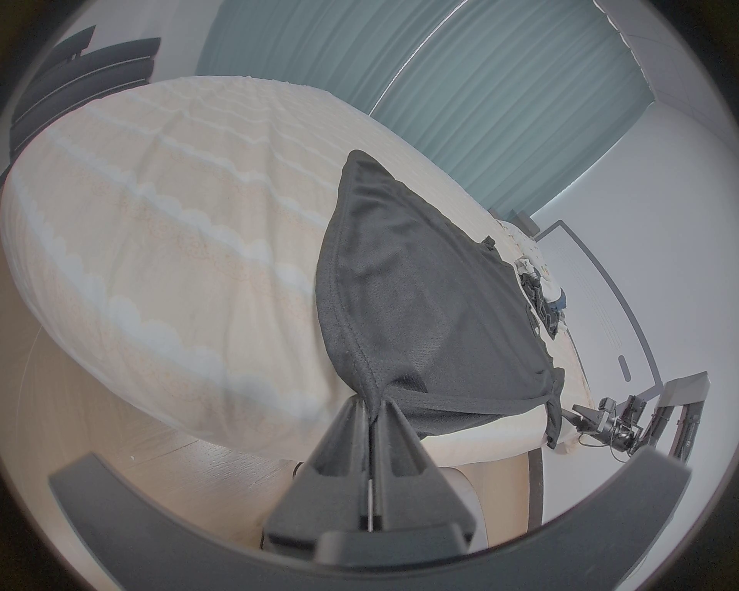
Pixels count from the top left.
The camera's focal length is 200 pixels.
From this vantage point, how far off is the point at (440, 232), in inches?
13.0in
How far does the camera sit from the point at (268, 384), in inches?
3.7in
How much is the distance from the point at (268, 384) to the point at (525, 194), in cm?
233.5cm
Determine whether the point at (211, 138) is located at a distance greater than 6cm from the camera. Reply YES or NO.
YES
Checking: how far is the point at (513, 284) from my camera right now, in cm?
46.4cm
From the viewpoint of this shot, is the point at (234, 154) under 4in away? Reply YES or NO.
NO
